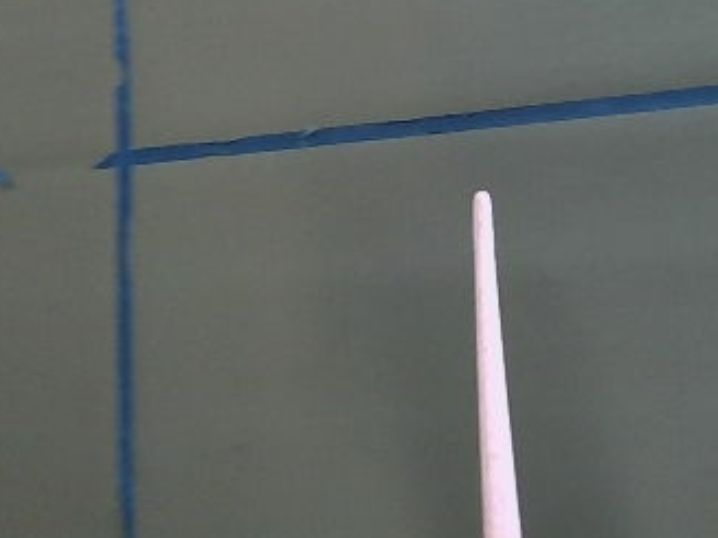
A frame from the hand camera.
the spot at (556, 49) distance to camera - 21.2 inches
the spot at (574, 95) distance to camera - 21.0 inches
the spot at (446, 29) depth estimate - 22.0 inches
